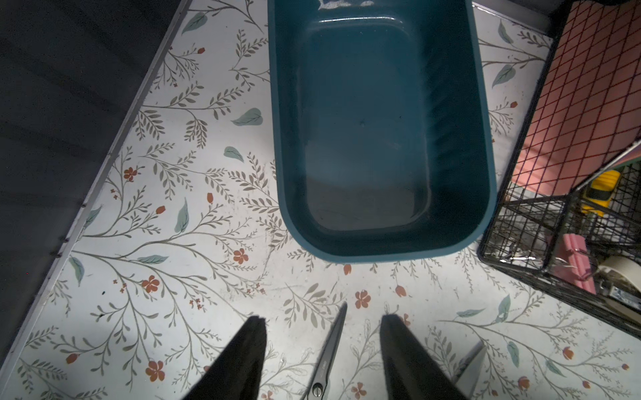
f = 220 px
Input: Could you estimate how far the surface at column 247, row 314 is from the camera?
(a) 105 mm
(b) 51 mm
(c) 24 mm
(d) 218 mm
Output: (d) 218 mm
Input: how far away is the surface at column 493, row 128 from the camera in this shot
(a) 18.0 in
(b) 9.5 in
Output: (b) 9.5 in
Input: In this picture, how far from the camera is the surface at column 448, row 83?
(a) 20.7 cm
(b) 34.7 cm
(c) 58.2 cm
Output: (a) 20.7 cm
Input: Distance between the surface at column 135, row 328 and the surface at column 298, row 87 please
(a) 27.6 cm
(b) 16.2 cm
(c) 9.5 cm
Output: (a) 27.6 cm
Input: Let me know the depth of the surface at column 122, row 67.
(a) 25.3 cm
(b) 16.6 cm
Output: (a) 25.3 cm
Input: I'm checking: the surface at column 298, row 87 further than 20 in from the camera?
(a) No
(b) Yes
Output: (a) No
